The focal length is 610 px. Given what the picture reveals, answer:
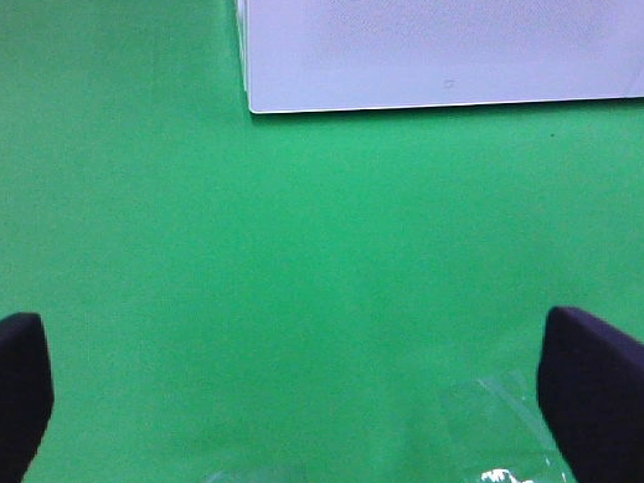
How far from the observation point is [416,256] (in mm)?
472

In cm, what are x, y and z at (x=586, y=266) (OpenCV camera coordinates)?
(19.9, 1.8, 47.7)

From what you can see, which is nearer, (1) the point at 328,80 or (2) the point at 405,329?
(2) the point at 405,329

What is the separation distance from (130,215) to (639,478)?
43.4 centimetres

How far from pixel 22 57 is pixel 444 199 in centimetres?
43.6

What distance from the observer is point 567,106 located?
0.60 m

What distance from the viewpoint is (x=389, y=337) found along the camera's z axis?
0.43 m

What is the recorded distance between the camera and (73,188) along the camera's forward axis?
49.2cm

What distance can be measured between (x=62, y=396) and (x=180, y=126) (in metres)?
0.26

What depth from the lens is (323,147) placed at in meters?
0.54

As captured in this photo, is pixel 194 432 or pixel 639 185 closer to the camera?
pixel 194 432

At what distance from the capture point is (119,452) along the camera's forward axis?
1.203 feet

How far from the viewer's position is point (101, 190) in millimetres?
493

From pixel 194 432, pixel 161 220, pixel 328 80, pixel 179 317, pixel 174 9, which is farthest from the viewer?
pixel 174 9

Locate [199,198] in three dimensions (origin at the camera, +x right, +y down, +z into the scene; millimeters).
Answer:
(-100, -35, 494)

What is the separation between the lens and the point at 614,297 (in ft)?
1.51

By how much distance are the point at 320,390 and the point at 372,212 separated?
0.16 meters

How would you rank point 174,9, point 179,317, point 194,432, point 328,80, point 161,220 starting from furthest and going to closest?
point 174,9, point 328,80, point 161,220, point 179,317, point 194,432

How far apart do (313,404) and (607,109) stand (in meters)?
0.42

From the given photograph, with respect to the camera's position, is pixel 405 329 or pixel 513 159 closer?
pixel 405 329

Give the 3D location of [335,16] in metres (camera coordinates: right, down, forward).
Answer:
(0.011, -0.181, 0.483)

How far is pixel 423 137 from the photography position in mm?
560

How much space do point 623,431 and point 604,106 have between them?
1.895ft
